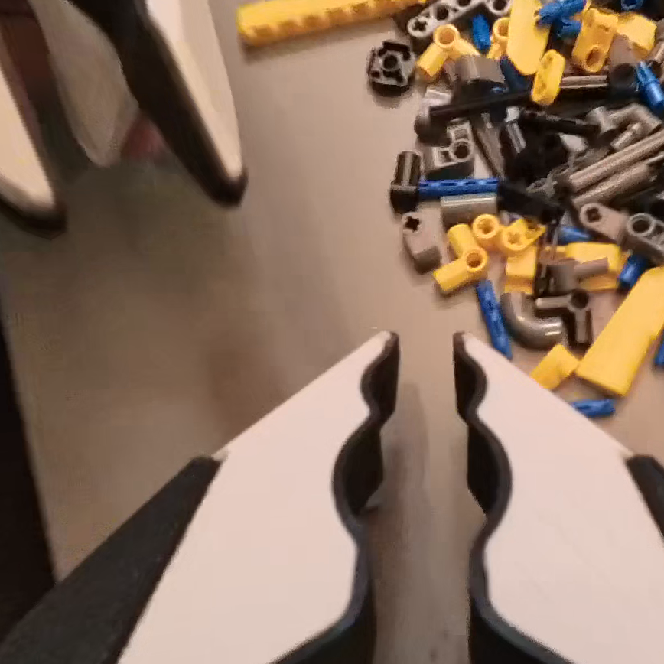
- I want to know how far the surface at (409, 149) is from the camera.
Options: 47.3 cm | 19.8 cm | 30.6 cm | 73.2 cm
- 19.8 cm
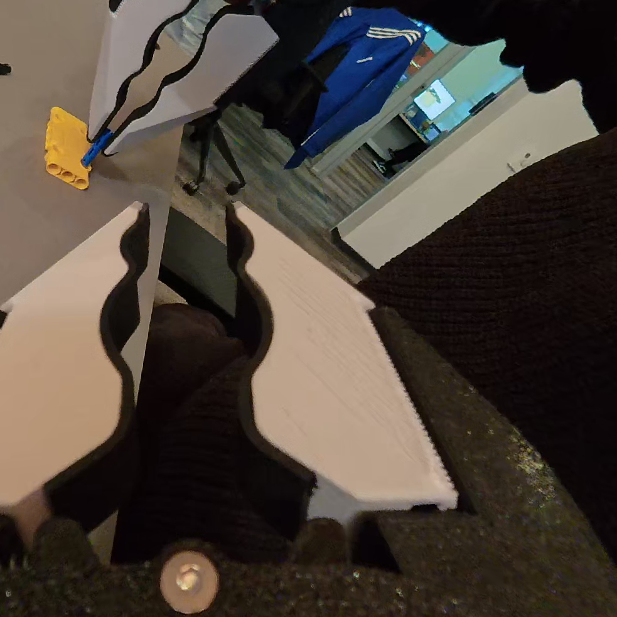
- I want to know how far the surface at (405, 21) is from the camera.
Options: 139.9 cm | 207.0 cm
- 207.0 cm
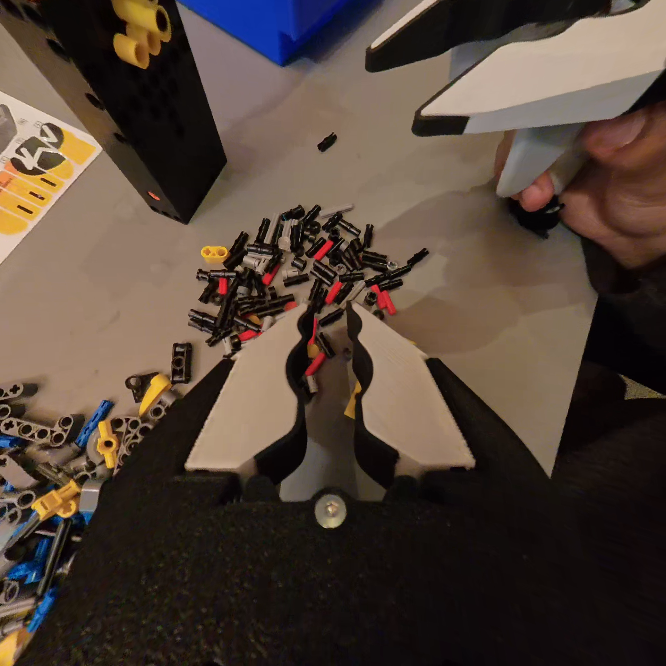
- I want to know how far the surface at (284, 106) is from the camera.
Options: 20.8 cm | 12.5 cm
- 20.8 cm
